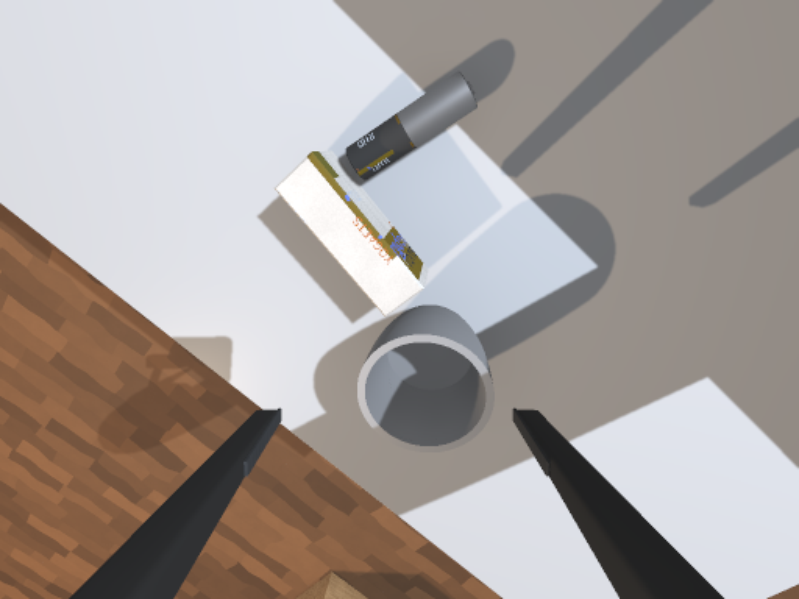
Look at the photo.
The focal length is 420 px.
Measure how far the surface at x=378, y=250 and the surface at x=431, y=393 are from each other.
~75 mm
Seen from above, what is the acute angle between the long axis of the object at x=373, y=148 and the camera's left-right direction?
~32 deg
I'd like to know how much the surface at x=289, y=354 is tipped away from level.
~0 deg
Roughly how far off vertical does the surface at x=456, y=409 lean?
~5 deg
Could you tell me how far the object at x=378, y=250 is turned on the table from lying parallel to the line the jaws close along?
~50 deg
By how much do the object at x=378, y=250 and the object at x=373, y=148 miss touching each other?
~4 mm
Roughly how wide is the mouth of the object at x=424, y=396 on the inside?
~45 mm
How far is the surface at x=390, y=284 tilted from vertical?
~90 deg
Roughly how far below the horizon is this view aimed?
~69 deg
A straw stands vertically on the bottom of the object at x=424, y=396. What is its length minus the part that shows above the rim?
~35 mm
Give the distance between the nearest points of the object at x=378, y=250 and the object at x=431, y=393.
~5 mm
